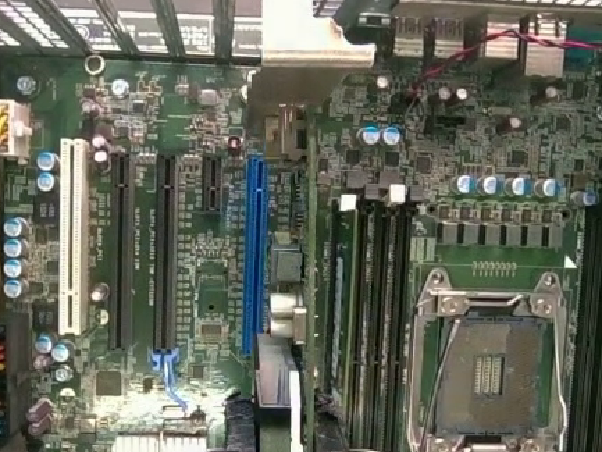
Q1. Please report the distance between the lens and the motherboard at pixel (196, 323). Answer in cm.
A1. about 25.2 centimetres

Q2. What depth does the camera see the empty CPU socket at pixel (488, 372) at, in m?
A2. about 0.272 metres

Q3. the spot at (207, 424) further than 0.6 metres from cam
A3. no

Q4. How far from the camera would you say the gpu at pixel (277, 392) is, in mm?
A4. about 134 millimetres

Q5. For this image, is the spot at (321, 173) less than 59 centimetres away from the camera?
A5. yes

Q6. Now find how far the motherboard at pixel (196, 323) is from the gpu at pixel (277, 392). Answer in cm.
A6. about 12.6 centimetres

